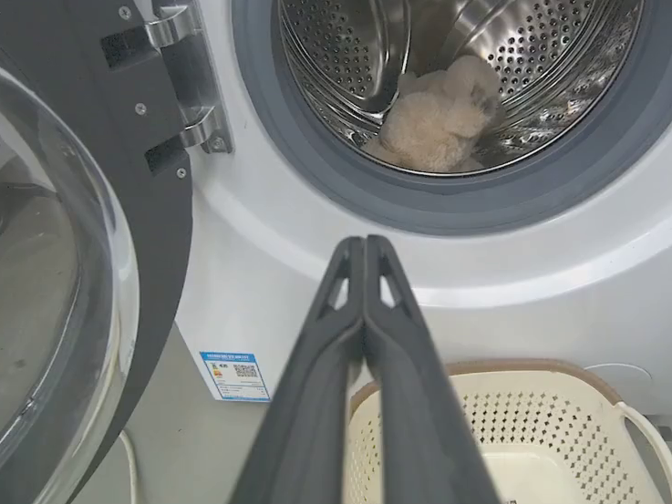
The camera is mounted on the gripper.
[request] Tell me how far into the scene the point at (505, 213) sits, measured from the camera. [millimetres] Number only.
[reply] 385
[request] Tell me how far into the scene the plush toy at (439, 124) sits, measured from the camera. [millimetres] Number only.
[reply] 488
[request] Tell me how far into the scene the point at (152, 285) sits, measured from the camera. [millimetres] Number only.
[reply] 346
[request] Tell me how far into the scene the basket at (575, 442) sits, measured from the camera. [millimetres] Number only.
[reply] 506
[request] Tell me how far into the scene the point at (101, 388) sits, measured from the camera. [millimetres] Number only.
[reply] 249
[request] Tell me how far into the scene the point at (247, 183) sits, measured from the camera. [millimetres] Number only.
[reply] 407
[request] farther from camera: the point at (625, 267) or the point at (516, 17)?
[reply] point at (516, 17)
